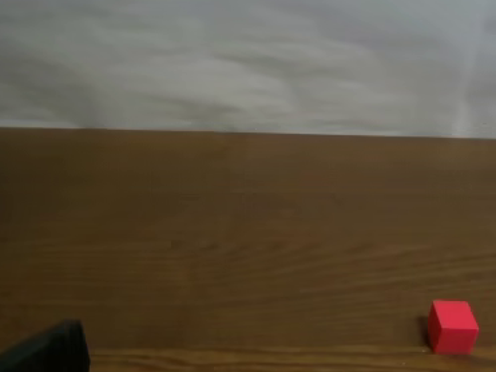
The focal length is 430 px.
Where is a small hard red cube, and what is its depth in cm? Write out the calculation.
Pixel: (452, 324)
Endpoints: (453, 301), (453, 353)
Span in the image = 353 - 301 = 52 px
Real span ≈ 3.6 cm
Depth = focal length · real span / span in the image = 430 · 3.6 / 52 = 29.8 cm
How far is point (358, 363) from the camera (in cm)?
29.8
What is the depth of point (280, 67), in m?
0.594
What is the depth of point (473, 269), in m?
0.389
